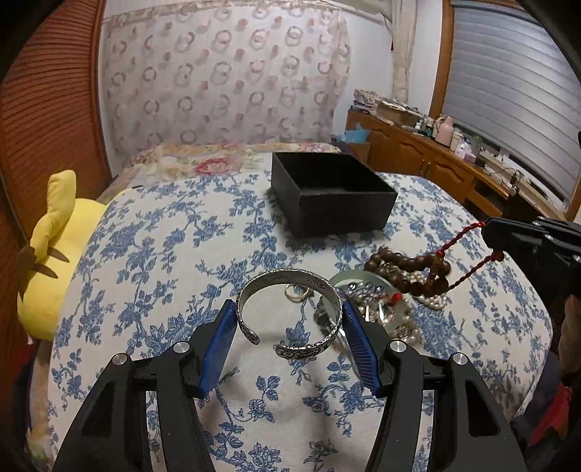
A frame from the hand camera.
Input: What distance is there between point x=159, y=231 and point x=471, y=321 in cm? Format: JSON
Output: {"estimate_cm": 38.2}
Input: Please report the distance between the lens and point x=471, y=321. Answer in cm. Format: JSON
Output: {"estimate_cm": 17.8}
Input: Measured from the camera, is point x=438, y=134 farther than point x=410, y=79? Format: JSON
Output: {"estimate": false}
